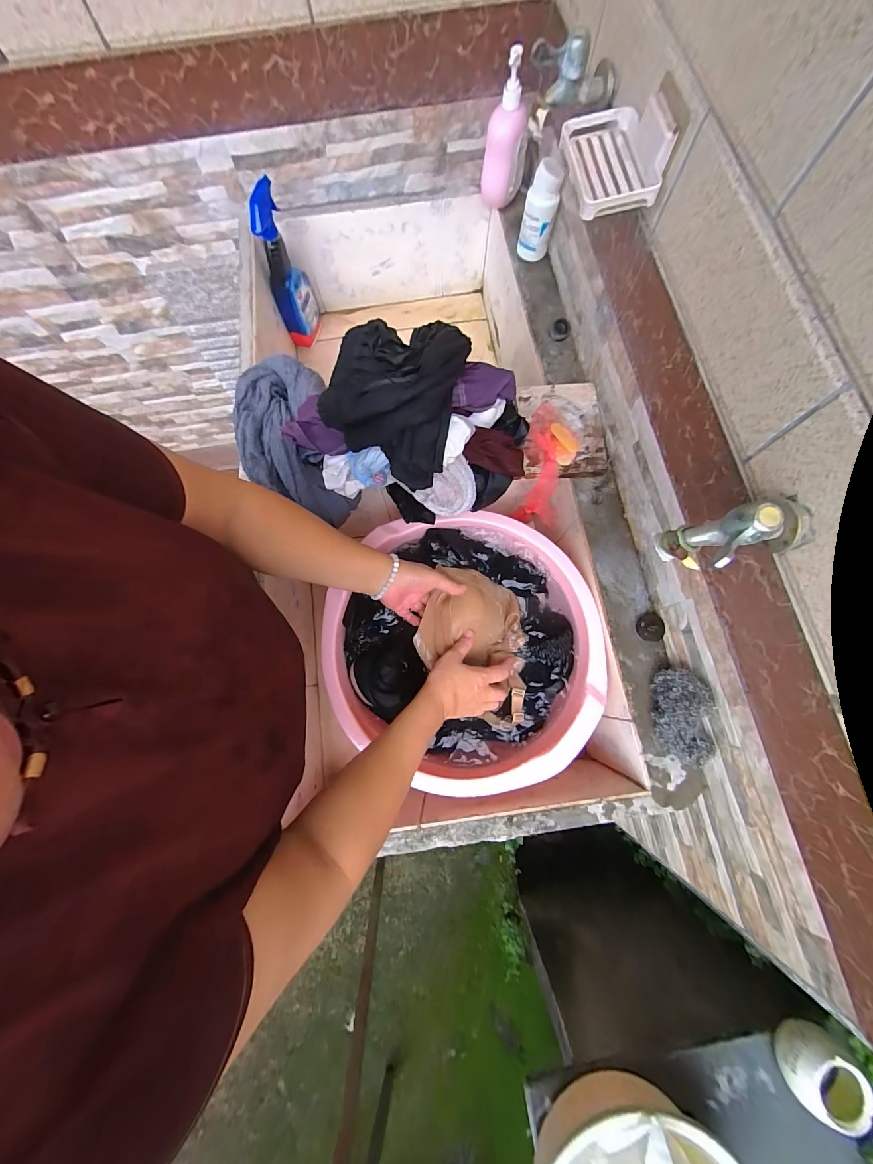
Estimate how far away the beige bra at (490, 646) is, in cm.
55.7
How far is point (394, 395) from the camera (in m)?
0.418
